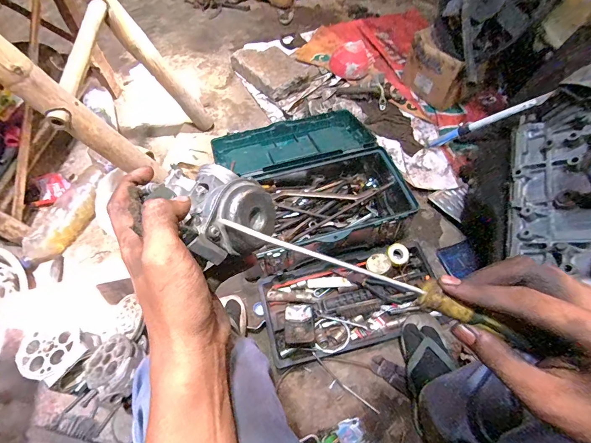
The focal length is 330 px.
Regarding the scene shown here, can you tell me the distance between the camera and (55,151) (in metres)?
1.016

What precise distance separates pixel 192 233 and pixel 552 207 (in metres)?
0.702

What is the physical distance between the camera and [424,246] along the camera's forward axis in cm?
87.3

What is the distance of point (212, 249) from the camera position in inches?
9.35

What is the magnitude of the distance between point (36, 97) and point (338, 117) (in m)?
0.778

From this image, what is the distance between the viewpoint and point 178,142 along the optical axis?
1.078 m

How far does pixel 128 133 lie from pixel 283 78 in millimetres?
545

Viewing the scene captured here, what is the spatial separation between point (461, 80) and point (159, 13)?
4.140 ft

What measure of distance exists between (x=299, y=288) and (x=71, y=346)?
1.607 ft

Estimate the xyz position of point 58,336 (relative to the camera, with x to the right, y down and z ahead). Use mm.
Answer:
(-479, 233, 676)

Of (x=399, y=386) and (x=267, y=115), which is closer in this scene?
(x=399, y=386)

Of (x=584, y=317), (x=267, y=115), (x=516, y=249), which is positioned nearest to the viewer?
(x=584, y=317)

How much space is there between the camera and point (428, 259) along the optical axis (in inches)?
34.51

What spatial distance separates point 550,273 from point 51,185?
111.5cm

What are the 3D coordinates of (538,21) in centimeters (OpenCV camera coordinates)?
(63.6, -52.5, 87.4)

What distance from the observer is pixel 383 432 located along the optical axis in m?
0.695

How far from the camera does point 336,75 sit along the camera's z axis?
1.204 meters

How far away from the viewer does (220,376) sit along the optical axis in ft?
0.765

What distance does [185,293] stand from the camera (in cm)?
20.2

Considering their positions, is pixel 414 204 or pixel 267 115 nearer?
pixel 414 204

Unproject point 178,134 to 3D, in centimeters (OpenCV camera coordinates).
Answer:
(-38.2, -28.5, 109.2)

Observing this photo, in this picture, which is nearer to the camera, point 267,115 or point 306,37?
point 267,115

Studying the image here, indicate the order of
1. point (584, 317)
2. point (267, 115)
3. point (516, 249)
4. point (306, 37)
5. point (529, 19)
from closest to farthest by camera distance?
1. point (584, 317)
2. point (516, 249)
3. point (529, 19)
4. point (267, 115)
5. point (306, 37)
